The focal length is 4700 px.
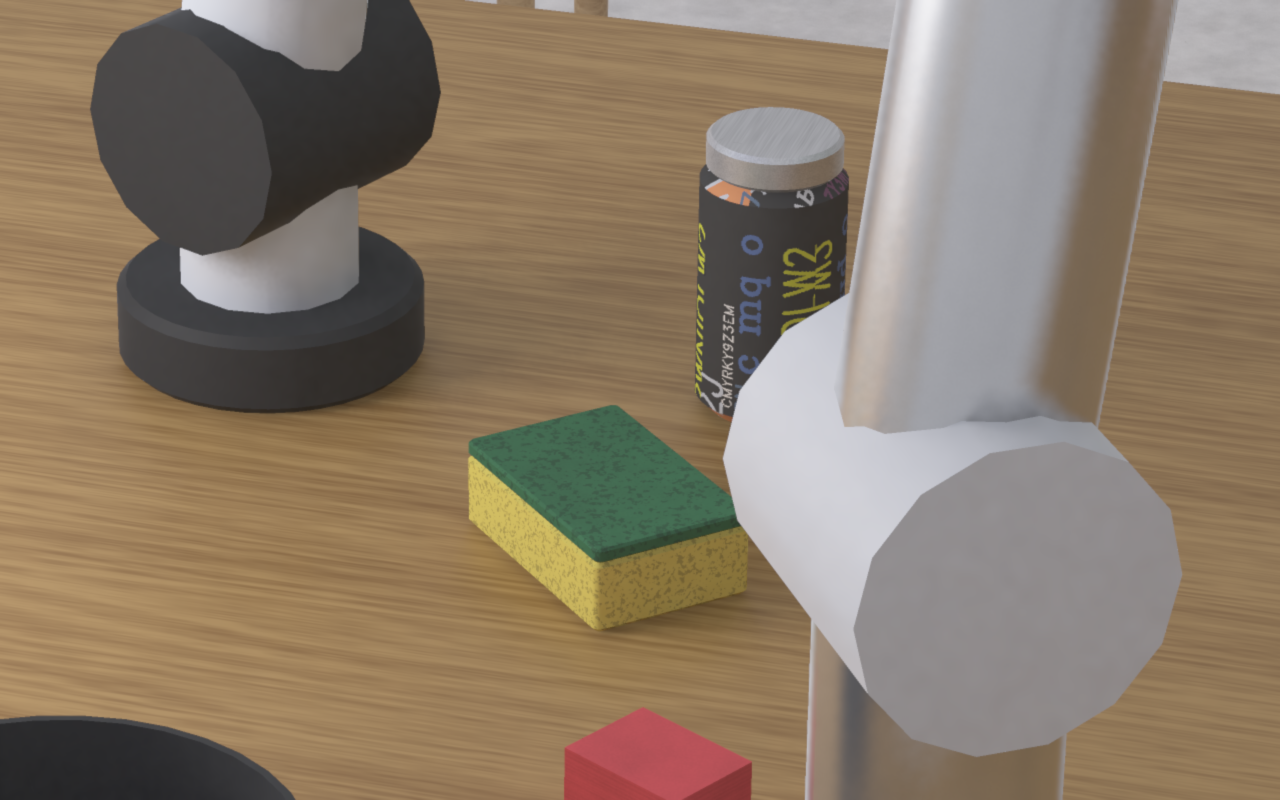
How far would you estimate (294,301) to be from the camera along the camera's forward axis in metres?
1.95

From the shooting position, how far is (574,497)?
180.6 cm

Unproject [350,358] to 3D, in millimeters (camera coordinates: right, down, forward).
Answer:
(-120, -17, 1943)

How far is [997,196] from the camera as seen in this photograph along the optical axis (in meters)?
1.38

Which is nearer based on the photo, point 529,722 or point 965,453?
point 965,453

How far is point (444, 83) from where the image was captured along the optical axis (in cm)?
226.3

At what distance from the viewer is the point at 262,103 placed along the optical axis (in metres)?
1.88

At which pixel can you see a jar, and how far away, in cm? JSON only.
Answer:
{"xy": [765, 240], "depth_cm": 189.6}

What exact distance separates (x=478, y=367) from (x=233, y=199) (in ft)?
0.47

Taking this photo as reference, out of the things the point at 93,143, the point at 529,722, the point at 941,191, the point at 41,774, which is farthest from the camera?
the point at 93,143

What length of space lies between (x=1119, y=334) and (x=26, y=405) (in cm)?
46.8

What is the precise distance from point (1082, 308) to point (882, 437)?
0.07m

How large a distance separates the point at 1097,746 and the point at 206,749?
0.36 meters

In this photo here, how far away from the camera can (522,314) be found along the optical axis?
2.04 meters

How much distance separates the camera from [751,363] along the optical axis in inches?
75.67

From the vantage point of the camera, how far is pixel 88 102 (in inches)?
88.02

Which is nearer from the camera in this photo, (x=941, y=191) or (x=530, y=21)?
(x=941, y=191)

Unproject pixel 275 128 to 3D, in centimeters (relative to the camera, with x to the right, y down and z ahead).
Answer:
(-14.6, -10.9, 188.4)
